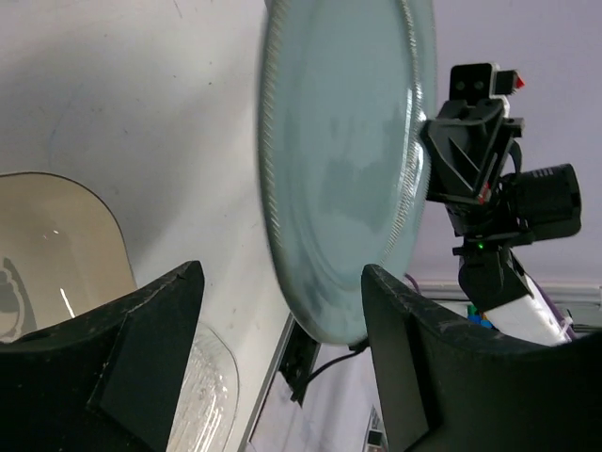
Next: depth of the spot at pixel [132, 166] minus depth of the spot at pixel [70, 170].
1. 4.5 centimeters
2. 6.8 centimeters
1
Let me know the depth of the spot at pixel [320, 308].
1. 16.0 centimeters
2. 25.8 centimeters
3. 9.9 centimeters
1
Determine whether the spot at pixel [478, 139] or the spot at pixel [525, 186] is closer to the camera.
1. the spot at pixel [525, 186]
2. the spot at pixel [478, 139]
2
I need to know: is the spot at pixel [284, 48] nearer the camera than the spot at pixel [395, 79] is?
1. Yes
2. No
1
